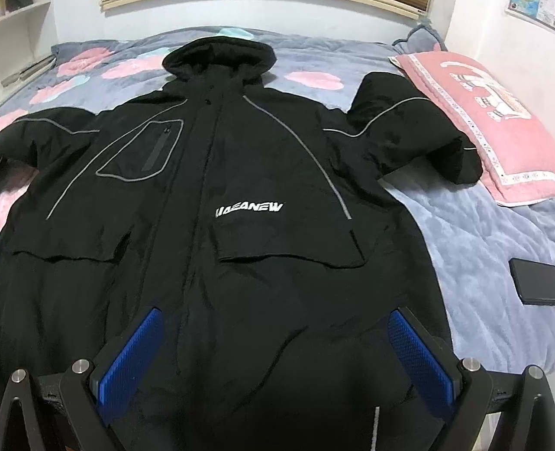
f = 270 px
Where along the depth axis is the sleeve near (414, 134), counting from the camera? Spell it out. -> Twelve inches.
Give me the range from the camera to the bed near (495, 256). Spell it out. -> Eleven inches.
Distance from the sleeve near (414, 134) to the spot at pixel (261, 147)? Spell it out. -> Eight inches.
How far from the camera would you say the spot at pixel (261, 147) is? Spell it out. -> Fourteen inches.
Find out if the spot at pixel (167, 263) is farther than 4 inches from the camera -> Yep.
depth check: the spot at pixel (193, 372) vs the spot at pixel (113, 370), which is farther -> The spot at pixel (193, 372).
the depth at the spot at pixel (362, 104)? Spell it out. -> Sixteen inches.
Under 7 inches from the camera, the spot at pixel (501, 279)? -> Nope.
